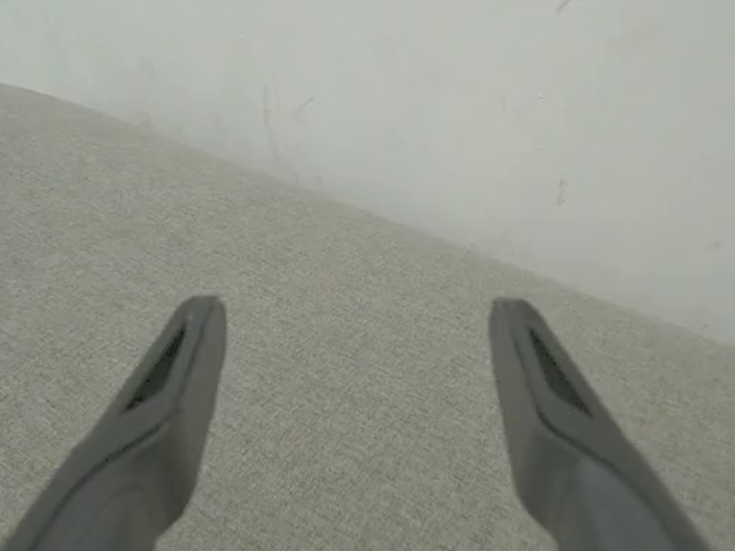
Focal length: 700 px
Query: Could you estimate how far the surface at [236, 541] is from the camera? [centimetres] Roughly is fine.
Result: about 21 centimeters
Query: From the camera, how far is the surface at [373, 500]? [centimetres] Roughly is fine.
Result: about 23 centimeters
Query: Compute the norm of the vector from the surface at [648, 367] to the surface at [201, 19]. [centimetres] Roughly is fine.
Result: about 45 centimeters
